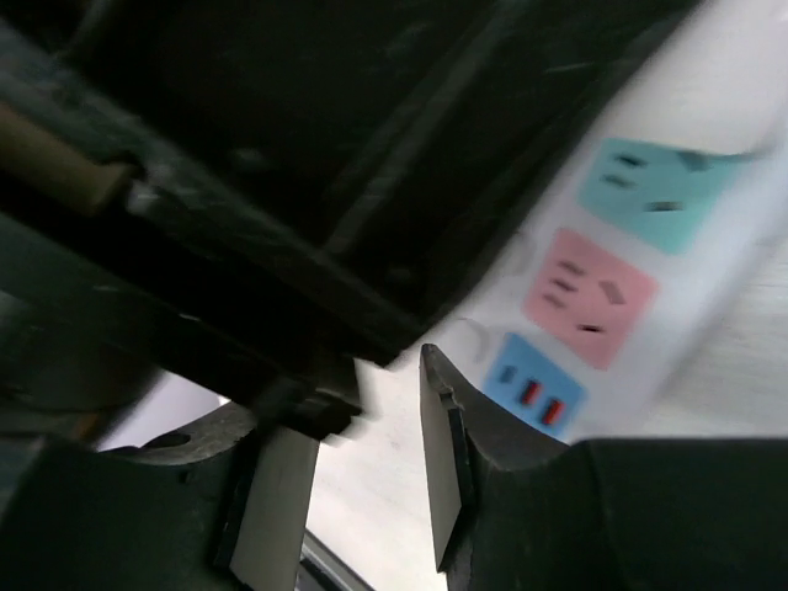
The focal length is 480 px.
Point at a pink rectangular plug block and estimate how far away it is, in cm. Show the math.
Pixel: (589, 296)
Opposite edges: (539, 272), (631, 327)
Apparent size = sqrt((631 - 539)^2 + (327 - 272)^2) = 107 px
True size ≈ 3.7 cm
Distance = focal length * true size / apparent size = 480 * 3.7 / 107 = 16.6 cm
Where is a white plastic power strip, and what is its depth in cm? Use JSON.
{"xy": [642, 240], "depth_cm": 15.3}
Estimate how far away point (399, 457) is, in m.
0.297
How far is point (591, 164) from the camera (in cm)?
16.5
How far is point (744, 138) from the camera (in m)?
0.134
